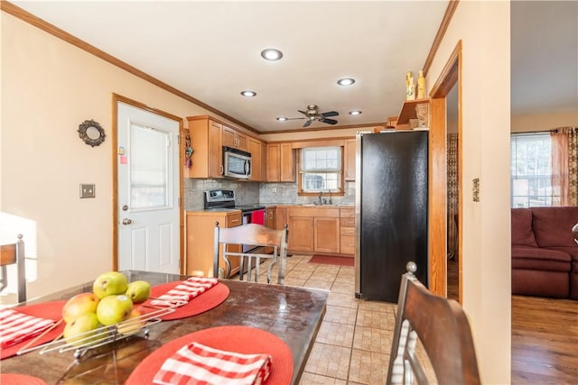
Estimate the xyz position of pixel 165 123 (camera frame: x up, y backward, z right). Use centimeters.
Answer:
(80, -311, -142)

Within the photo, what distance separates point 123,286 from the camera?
785mm

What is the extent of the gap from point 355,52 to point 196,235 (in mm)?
2671

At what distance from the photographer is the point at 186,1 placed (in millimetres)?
1730

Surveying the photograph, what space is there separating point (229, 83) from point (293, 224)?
2.62 metres

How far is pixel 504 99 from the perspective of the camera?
1.33m

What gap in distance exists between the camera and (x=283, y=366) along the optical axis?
0.63 m

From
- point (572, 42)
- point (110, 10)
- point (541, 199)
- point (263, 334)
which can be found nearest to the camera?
point (263, 334)

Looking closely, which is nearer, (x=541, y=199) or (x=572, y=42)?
(x=572, y=42)

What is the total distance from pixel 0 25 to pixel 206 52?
1.31m

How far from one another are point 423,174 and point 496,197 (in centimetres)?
125

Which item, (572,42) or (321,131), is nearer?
(572,42)

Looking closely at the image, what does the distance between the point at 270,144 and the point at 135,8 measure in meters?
3.58

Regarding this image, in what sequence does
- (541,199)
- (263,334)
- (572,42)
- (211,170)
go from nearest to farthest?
1. (263,334)
2. (572,42)
3. (211,170)
4. (541,199)

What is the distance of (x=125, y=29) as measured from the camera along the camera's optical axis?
2.02 m

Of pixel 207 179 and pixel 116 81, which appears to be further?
pixel 207 179

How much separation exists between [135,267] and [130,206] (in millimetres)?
614

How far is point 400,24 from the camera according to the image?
1.97 metres

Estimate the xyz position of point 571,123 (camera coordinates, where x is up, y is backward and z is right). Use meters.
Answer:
(1.07, -4.12, 4.33)

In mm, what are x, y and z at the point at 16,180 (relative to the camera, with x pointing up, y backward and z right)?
(79, -1808, -1832)

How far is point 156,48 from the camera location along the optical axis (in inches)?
90.2

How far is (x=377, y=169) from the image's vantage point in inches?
106

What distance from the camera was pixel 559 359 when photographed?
180 cm
